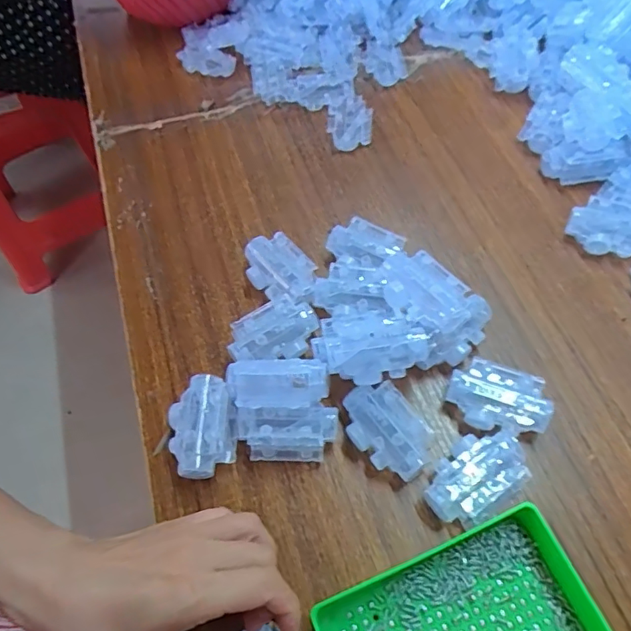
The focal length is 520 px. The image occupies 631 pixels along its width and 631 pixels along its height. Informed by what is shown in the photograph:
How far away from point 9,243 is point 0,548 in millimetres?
1001

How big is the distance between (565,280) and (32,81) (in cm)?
87.0

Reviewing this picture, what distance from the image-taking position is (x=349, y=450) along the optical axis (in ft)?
1.221

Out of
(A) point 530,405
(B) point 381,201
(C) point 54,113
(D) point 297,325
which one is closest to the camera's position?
(A) point 530,405

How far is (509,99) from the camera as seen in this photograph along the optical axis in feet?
1.819

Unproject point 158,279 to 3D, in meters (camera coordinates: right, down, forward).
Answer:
(-0.135, -0.031, 0.446)

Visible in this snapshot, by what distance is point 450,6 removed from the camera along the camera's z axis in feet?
1.908

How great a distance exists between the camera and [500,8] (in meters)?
0.588

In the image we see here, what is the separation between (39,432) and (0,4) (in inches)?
29.87

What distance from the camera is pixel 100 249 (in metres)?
1.152

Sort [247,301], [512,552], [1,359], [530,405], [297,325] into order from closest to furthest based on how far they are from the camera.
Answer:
[512,552] → [530,405] → [297,325] → [247,301] → [1,359]

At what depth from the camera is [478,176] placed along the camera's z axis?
494 millimetres

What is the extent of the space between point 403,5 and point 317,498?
0.552 m

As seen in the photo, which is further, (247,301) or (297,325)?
(247,301)

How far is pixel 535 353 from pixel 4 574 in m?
0.374

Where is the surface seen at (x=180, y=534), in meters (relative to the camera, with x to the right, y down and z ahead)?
(-0.078, 0.127, 0.300)

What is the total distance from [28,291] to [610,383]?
1.174 metres

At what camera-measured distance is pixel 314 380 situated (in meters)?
0.354

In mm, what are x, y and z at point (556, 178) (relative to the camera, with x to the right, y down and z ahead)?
(226, -128, 487)

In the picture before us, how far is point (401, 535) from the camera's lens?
34.5cm

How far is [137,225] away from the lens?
0.477 m

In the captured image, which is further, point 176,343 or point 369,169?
point 369,169

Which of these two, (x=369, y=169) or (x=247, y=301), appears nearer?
(x=247, y=301)
